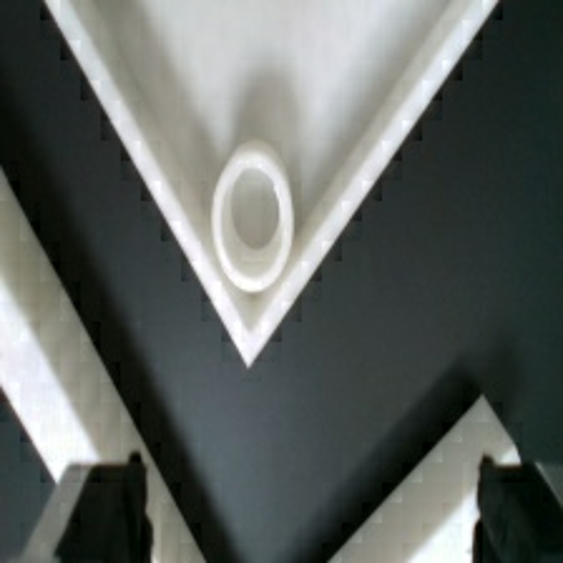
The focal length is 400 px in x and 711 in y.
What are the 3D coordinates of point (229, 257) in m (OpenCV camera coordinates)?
(-0.023, -0.004, 0.163)

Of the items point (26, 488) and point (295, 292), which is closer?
point (295, 292)

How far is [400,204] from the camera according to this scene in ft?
0.622

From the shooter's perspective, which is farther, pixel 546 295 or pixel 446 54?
pixel 546 295

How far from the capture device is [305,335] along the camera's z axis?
0.199 m

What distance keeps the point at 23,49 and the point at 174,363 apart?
0.333 feet

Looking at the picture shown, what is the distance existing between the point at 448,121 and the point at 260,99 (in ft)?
0.286

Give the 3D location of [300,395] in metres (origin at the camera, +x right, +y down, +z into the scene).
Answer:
(0.008, 0.034, 0.204)

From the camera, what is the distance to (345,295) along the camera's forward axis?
0.644ft

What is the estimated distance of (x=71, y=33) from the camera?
14.5 cm

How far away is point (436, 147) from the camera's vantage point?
186 mm

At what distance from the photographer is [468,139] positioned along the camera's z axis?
0.611ft

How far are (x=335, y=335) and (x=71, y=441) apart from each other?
0.123m

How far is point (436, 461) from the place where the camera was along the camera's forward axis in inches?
8.10

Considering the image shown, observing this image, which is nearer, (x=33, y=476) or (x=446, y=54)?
(x=446, y=54)

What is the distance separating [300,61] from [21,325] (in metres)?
0.132

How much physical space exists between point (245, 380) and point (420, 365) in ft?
0.295

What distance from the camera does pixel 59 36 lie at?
0.170 m

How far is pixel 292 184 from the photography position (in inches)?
7.16

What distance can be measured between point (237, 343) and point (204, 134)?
0.055 meters

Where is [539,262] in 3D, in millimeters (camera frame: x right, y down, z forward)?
(126, -4, 198)
